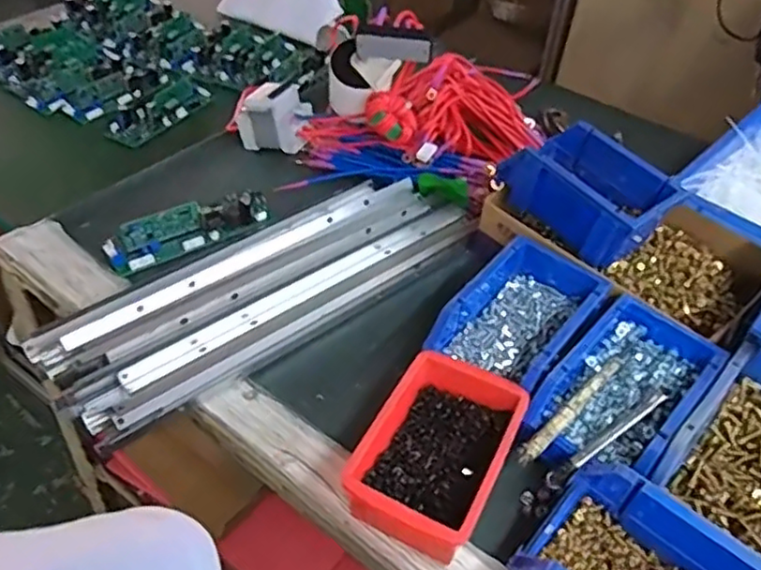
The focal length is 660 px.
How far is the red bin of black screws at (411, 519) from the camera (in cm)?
51.5
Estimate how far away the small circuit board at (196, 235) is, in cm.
69.8
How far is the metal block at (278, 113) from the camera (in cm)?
81.6
